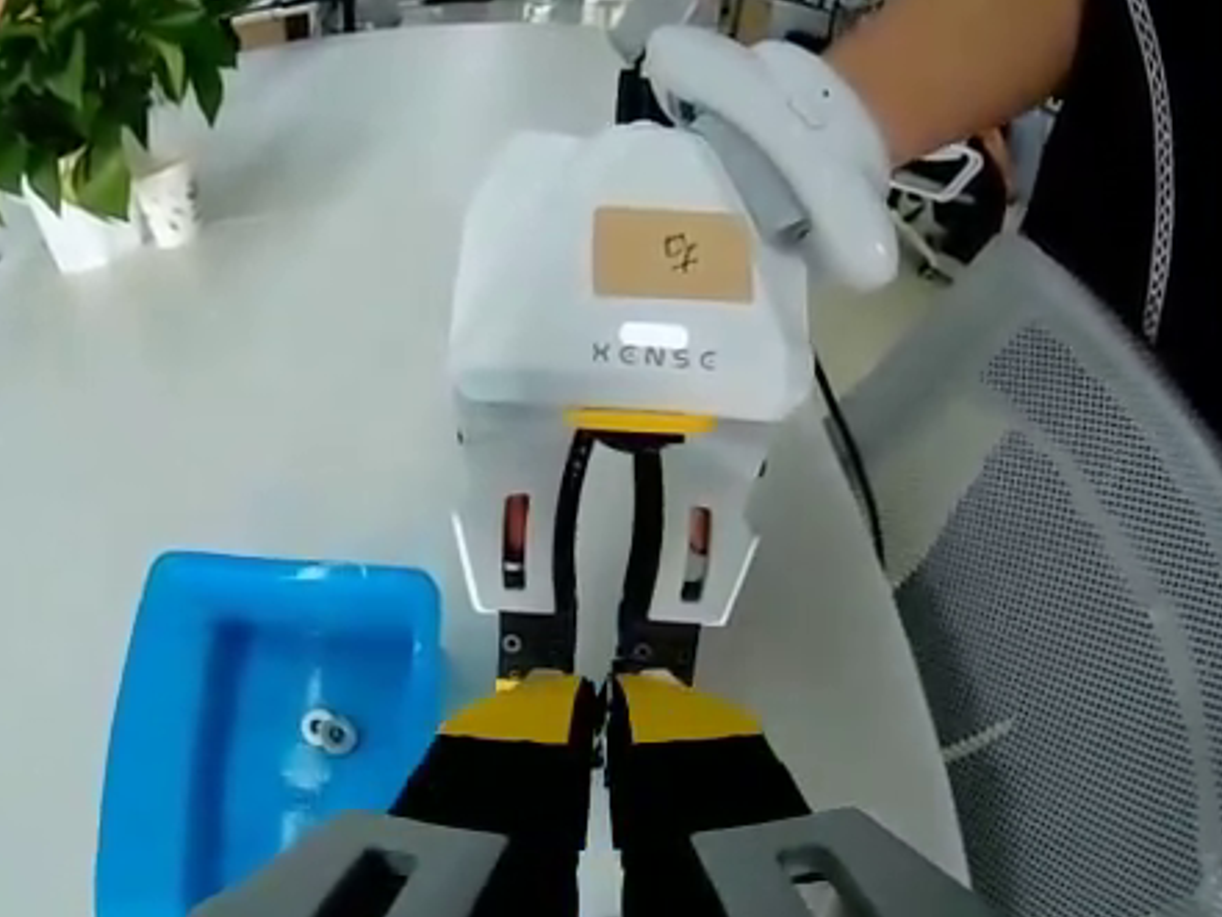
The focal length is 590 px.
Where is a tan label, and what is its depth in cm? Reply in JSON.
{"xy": [649, 256], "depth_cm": 8.9}
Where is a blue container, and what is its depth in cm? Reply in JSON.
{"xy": [242, 644], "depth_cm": 20.7}
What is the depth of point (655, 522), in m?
0.16
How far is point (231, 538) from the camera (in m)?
0.24
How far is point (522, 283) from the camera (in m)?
0.09
